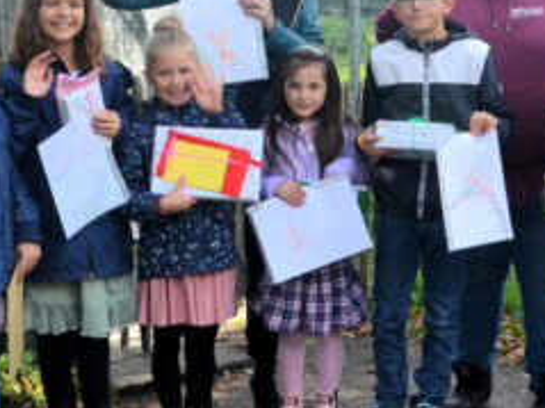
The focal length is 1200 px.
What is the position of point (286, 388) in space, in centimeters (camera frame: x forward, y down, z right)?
(477, 73, 5)

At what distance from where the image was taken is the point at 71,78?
4157mm

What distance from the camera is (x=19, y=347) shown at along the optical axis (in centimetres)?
498

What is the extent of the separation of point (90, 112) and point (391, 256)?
1.29 metres

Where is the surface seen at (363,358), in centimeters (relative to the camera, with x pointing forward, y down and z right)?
(604, 78, 46)

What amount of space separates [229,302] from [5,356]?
1.64m

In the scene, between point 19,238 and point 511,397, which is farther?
point 511,397

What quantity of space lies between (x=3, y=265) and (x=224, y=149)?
870 millimetres

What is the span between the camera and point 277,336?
4977 millimetres

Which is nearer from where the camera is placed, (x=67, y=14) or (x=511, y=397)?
(x=67, y=14)

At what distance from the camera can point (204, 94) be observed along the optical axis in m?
4.38

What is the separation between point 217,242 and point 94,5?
96 cm

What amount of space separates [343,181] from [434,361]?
0.79 m

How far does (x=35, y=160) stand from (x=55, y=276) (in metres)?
0.41

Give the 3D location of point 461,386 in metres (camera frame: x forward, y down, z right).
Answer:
(5.11, 0.77, 0.80)

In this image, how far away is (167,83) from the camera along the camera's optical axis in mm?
4329

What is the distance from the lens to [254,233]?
4.57m

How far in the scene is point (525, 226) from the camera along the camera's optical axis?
15.6 ft

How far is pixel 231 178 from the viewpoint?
14.1ft

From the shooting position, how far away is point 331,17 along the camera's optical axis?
12402 millimetres
